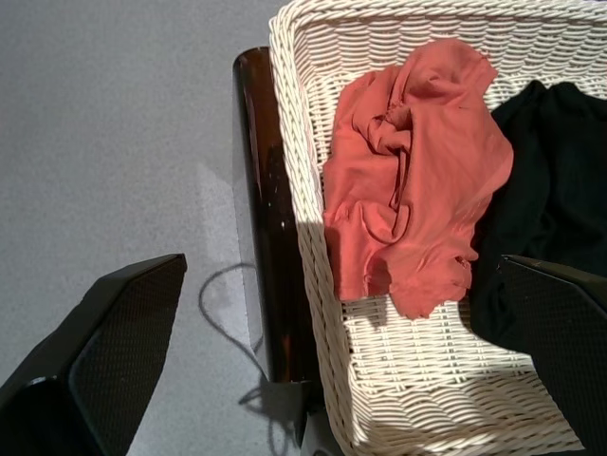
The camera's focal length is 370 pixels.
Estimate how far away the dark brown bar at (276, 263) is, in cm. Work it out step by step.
True size: about 26.8 cm
Edge pixels: (244, 52), (295, 381)
Size in the image = sqrt((295 - 244)^2 + (381 - 52)^2) = 333 px
Distance from the camera = focal length * true size / size in the image = 370 * 26.8 / 333 = 29.8 cm
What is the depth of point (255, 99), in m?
0.304
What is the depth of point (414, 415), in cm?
25.1
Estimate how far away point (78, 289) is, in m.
0.624
